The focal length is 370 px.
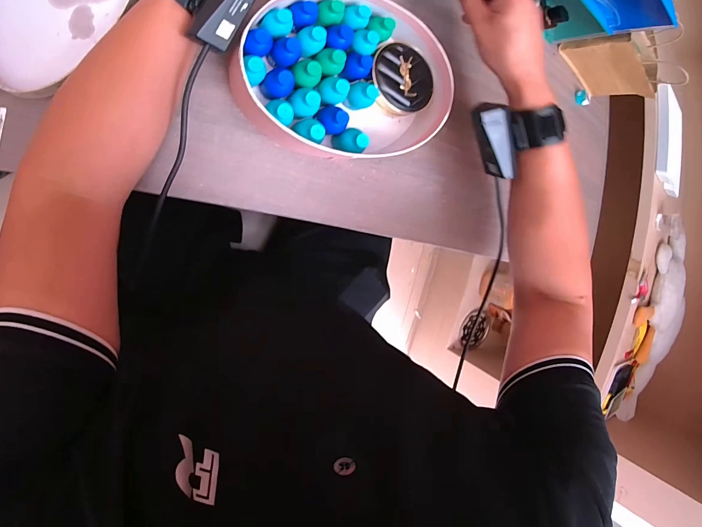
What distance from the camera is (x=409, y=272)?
1254 mm

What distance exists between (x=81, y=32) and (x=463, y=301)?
45.96 inches

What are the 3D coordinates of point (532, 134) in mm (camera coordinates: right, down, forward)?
(170, -113, 299)

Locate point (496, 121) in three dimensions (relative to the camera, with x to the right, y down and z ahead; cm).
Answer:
(13.1, -12.1, 29.3)

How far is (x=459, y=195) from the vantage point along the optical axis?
16.97 inches

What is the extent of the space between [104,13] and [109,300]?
9.64 inches

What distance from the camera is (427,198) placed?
1.333 feet

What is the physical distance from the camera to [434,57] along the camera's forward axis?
0.325 metres

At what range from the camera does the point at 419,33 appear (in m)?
0.311

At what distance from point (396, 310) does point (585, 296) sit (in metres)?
0.964

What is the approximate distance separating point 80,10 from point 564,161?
17.97 inches

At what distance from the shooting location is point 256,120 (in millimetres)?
302

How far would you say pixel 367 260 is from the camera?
530 mm

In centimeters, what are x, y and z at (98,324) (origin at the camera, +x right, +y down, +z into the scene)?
(-13.8, 3.6, 17.1)

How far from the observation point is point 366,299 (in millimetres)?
527

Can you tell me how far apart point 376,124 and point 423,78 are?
2.75 inches

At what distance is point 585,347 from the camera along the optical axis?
293mm
